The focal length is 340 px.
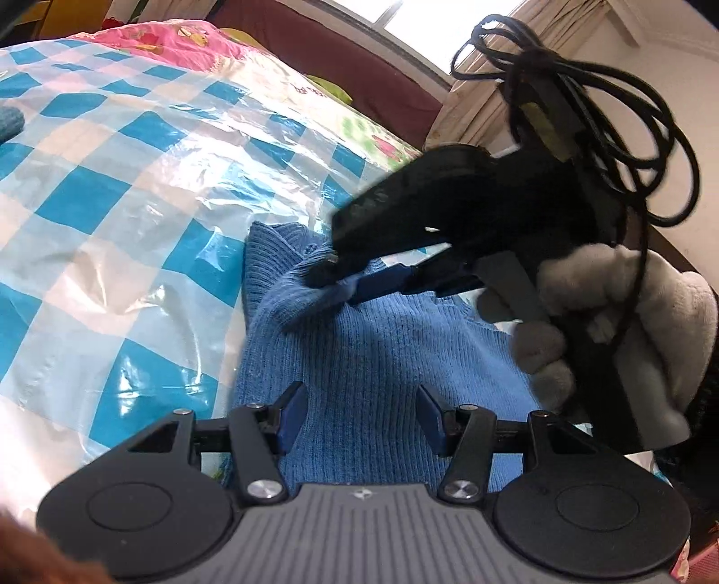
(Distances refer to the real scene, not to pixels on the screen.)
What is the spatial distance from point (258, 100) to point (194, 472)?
513 mm

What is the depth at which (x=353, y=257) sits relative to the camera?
0.176 meters

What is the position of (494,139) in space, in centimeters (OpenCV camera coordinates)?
(96.4, -125.0, 207.9)

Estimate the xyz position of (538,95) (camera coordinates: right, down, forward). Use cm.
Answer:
(6.9, -8.5, 9.9)

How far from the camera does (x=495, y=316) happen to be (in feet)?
0.513

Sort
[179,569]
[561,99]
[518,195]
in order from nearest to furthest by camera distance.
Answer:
[179,569], [561,99], [518,195]

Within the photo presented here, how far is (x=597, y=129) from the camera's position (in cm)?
8.1

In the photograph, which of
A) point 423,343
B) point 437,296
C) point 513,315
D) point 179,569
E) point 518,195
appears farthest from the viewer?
point 423,343

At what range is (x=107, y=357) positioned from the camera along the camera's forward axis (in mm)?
122

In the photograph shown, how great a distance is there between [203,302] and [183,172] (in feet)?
0.419

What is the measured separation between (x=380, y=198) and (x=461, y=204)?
0.035 metres

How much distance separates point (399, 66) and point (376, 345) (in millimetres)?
2184

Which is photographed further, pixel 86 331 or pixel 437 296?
pixel 437 296

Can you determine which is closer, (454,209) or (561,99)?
(561,99)

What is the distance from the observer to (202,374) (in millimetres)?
157

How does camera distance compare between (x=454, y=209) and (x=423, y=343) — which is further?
(x=423, y=343)

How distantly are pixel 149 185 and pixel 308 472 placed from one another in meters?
0.220

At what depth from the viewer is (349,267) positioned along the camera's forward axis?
0.187 meters

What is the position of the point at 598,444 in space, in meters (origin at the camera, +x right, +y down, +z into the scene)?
(0.063, 0.036, 0.068)

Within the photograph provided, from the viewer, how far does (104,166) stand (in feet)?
0.579

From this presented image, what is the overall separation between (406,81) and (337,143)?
172.6cm

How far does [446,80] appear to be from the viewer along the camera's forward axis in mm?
1800

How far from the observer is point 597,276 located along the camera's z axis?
10.2 cm
